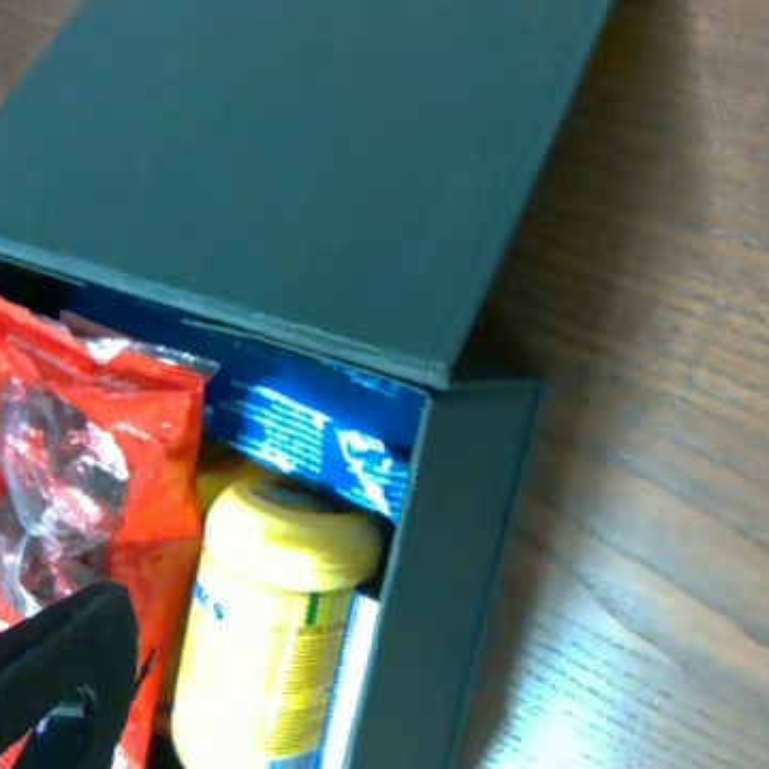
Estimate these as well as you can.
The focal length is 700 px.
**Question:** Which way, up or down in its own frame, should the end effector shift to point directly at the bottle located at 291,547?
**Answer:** down

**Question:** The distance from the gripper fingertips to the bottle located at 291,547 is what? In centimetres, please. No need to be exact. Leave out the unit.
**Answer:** 13

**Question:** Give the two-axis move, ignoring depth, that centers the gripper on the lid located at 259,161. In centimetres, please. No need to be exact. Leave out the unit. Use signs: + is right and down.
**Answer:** (-6, -5)

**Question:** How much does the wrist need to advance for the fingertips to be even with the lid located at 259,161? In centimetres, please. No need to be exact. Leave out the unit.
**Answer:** 13

